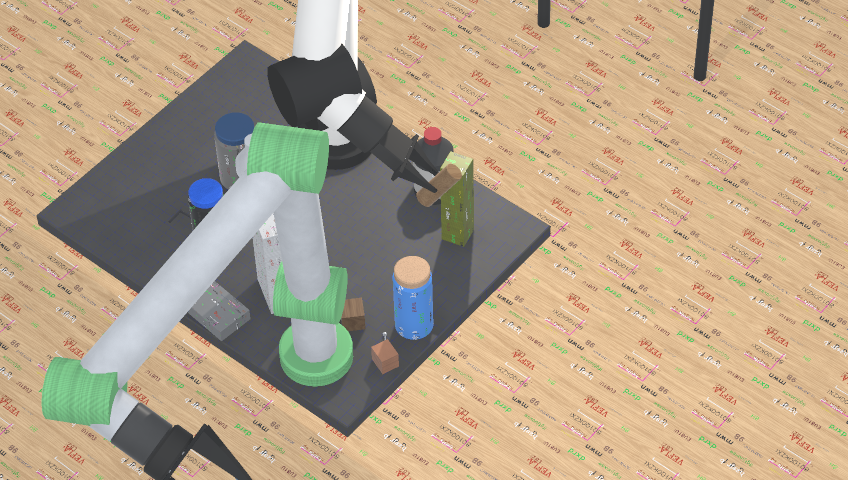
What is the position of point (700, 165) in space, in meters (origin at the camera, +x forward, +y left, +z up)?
(4.983, -0.593, 0.160)

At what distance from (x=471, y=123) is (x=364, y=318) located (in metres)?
1.342

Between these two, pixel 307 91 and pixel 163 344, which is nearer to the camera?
pixel 307 91

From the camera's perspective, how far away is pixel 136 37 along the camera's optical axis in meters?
5.256

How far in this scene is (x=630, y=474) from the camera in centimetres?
449.4

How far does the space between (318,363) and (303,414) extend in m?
0.874

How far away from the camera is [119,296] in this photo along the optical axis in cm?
479.3

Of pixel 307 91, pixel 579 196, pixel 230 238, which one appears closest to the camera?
pixel 230 238

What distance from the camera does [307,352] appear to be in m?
3.723

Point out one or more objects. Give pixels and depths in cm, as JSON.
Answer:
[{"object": "block", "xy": [353, 315], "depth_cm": 379.6}, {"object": "jar", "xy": [413, 297], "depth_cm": 371.4}]

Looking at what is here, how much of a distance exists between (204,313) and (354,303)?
24.7 cm

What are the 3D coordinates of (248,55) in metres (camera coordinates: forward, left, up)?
(4.218, 0.319, 0.335)

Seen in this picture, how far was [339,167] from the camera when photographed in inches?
158.79

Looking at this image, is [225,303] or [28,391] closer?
[225,303]

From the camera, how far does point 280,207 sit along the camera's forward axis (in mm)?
3392

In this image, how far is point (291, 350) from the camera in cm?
375.7

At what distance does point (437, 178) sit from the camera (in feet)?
11.963

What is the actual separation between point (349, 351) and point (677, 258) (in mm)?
1259
